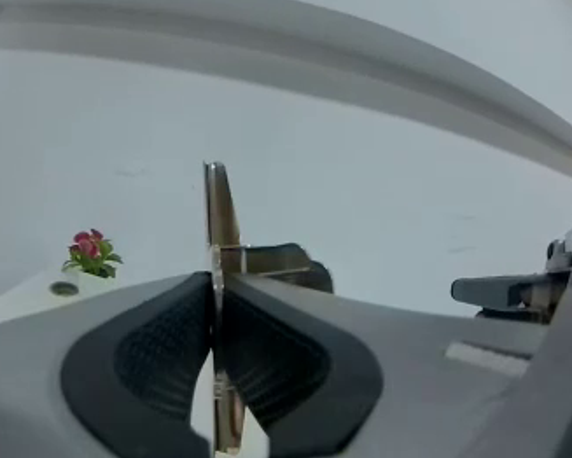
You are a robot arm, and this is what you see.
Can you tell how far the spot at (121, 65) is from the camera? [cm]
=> About 47.6 cm.
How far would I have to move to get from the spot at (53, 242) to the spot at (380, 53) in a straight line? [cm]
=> About 101.7 cm.
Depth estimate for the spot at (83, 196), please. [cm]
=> About 51.5 cm.
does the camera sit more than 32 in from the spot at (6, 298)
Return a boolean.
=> False
